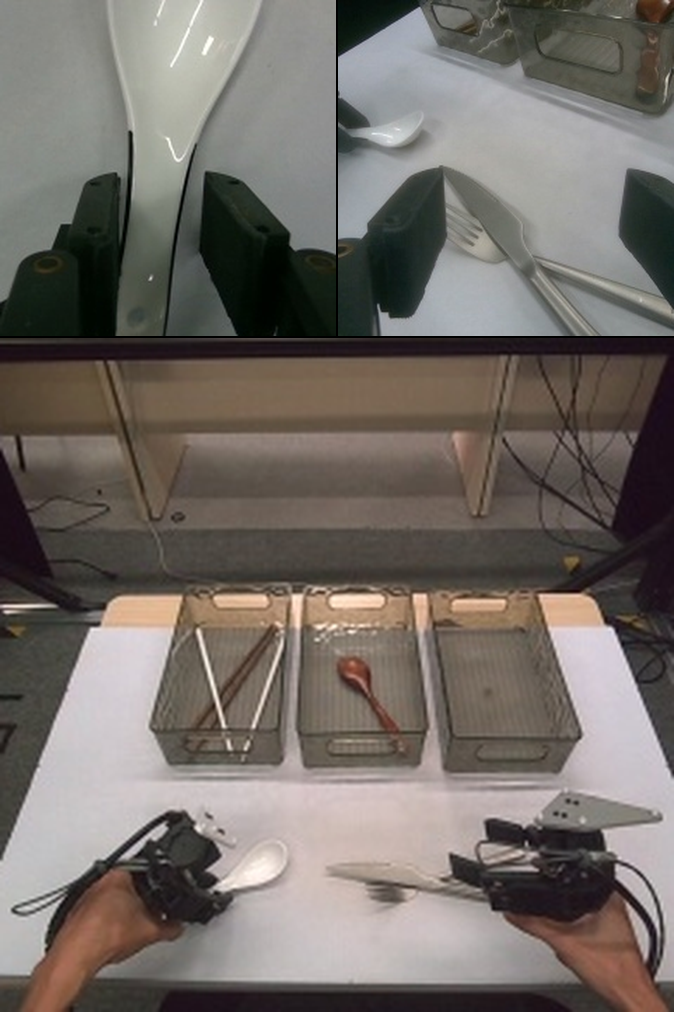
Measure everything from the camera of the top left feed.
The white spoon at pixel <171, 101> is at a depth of 0.10 meters.
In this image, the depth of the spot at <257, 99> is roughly 0.12 meters.
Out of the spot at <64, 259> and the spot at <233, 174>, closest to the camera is the spot at <64, 259>.
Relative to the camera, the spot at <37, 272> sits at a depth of 0.06 meters.
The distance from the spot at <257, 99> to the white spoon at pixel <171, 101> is 0.04 meters.
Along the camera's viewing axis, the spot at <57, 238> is 0.08 meters out.
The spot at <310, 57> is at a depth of 0.12 meters.
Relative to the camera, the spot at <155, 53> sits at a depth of 0.10 meters.
